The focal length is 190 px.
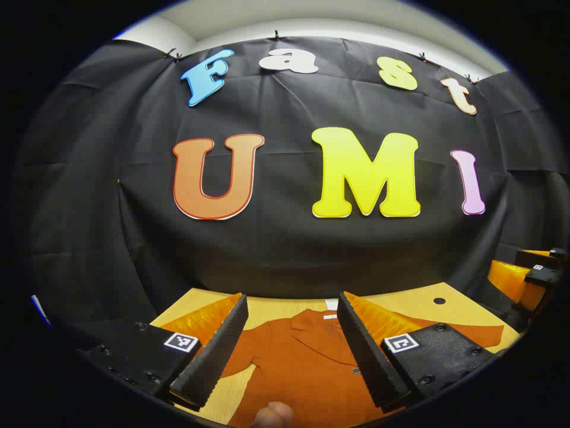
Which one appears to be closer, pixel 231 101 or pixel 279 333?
pixel 279 333

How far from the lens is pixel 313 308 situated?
0.521 meters

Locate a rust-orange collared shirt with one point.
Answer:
(299,362)

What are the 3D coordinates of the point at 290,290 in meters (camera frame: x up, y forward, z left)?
(-0.278, 0.560, -0.015)

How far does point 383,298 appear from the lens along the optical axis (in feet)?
1.719

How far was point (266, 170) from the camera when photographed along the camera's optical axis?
0.524m

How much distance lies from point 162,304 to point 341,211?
31.79 inches

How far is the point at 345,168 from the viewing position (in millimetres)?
500

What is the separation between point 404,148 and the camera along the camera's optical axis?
19.05 inches

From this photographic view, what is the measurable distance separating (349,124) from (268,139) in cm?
26.0

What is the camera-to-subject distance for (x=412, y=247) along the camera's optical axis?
0.479 metres

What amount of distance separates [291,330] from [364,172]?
0.537 m

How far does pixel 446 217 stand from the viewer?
46.5cm

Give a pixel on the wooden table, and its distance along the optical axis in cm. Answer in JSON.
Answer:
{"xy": [412, 303], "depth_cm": 46.5}

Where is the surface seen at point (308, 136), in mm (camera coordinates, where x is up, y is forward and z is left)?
(264, 524, -67)

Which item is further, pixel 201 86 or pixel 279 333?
pixel 201 86

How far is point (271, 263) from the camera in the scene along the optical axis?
0.530 meters

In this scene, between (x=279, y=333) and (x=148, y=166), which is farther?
(x=148, y=166)

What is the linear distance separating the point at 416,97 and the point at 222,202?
0.867 meters
